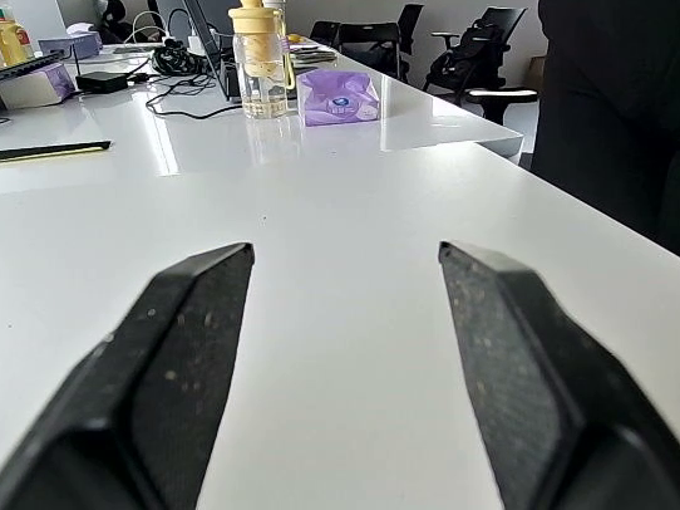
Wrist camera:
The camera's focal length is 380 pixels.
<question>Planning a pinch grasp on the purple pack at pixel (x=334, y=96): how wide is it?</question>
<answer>3.3 inches.</answer>
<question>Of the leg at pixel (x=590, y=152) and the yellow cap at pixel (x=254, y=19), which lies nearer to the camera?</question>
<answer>The leg.</answer>
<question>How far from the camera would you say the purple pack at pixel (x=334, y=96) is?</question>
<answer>22.9 inches.</answer>
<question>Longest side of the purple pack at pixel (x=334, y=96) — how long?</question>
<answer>4.7 inches.</answer>
